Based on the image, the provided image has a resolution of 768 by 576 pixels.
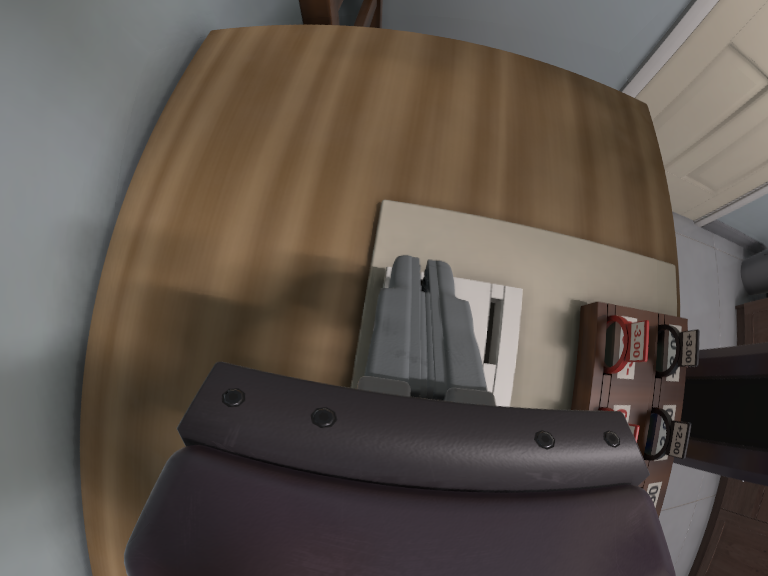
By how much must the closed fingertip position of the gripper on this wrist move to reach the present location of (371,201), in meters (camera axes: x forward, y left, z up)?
(0.085, 0.024, 0.059)

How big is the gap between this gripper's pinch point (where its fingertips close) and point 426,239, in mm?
80

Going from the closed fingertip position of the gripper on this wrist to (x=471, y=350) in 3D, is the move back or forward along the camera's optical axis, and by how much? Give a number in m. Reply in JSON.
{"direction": "back", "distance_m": 0.057}

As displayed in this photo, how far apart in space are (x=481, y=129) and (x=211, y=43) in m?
0.29

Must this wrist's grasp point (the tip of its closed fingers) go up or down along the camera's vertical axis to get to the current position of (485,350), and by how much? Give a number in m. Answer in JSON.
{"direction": "down", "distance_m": 0.040}

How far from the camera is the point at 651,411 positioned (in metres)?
0.18

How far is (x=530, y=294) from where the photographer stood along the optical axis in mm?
220

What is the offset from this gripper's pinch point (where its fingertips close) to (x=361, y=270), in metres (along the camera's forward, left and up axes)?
(0.075, 0.030, 0.011)

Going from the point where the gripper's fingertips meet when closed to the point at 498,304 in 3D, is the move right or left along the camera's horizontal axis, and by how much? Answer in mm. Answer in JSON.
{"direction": "right", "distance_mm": 55}

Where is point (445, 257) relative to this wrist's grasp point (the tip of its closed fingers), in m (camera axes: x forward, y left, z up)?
(0.070, -0.025, 0.019)

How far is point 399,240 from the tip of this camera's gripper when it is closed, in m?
0.08

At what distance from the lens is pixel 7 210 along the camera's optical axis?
0.12 meters

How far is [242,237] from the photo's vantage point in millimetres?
231

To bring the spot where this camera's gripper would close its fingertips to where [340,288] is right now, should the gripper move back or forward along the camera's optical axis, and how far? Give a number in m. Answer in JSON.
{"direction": "forward", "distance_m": 0.073}

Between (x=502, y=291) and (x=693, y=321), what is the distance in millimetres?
1534

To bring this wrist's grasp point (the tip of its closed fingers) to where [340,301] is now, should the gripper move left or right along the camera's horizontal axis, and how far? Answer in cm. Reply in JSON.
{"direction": "left", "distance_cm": 4.3}

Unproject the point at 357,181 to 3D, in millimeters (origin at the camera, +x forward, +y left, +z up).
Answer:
(241, 19, 76)

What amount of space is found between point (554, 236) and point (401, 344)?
0.613 feet

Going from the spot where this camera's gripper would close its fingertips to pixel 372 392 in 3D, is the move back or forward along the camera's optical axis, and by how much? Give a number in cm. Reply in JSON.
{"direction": "back", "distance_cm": 8.6}

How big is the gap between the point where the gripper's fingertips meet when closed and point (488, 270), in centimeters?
8.9
